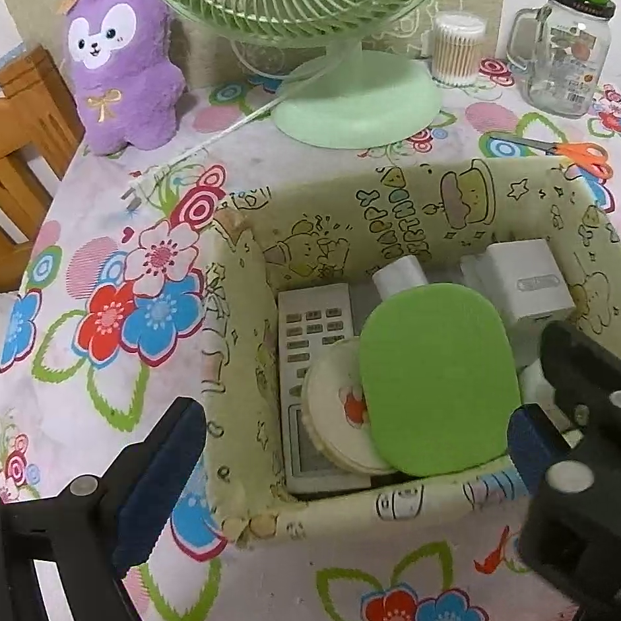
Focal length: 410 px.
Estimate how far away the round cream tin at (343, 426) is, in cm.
19.9
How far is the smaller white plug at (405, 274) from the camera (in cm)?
21.8
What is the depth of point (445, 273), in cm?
24.9
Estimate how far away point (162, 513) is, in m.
0.077
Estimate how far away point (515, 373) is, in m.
0.182
